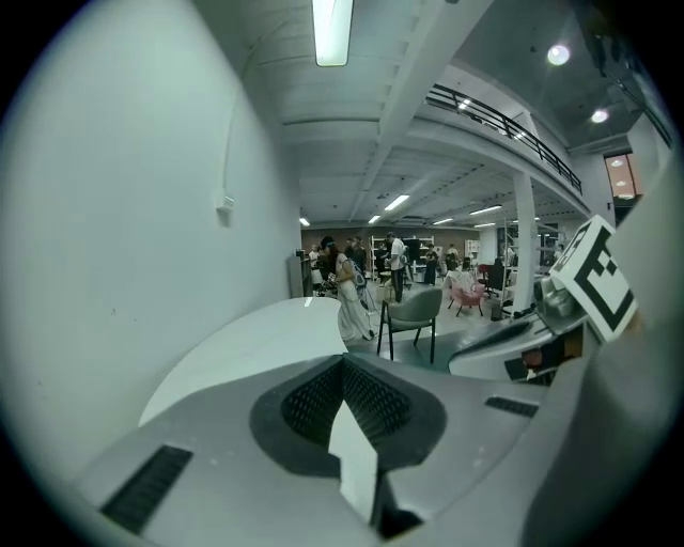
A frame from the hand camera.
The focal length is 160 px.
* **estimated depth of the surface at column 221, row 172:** 60 centimeters
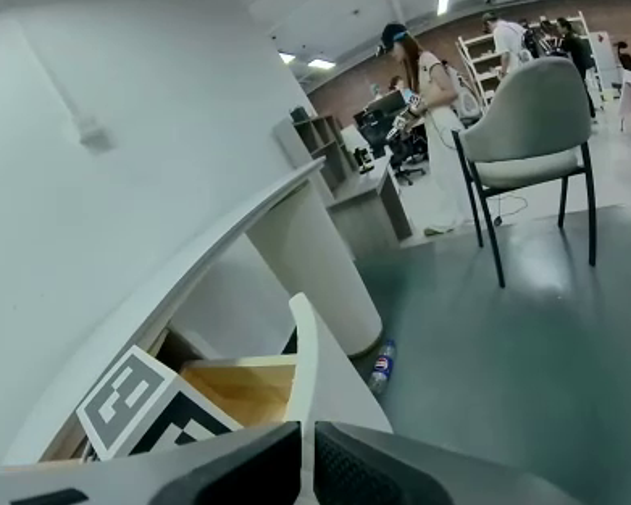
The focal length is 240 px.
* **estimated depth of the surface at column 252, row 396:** 34 centimeters
